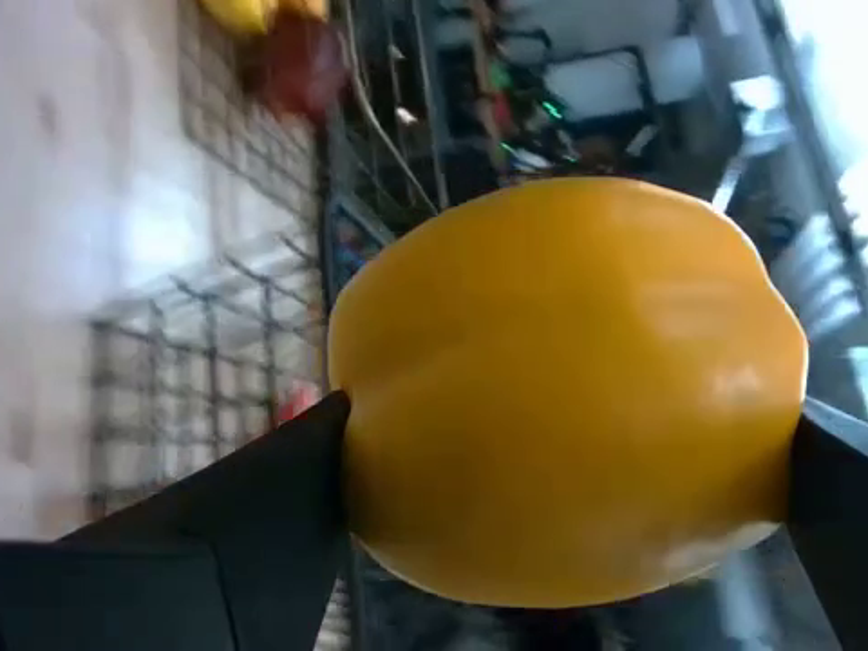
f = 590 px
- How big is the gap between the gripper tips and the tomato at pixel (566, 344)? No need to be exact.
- 3 centimetres
